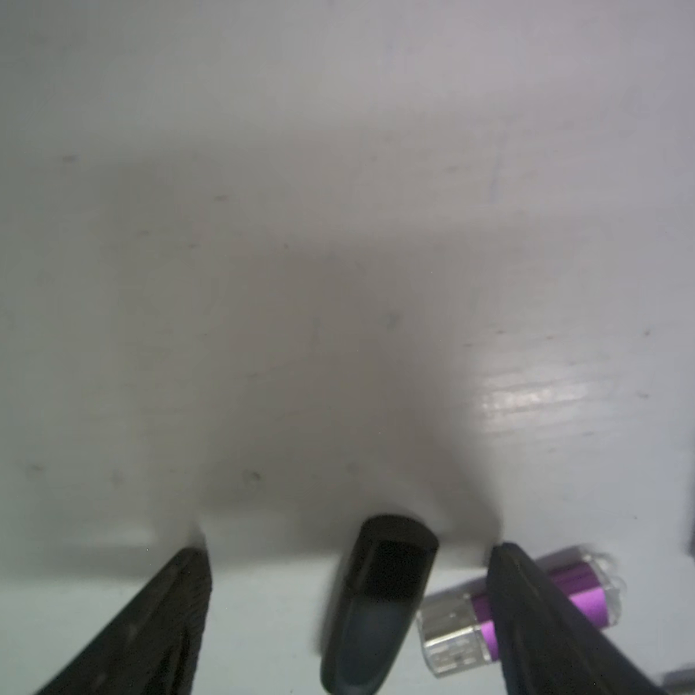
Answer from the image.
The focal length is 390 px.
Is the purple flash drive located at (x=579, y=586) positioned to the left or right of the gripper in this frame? right
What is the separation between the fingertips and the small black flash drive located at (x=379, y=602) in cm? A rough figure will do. 1
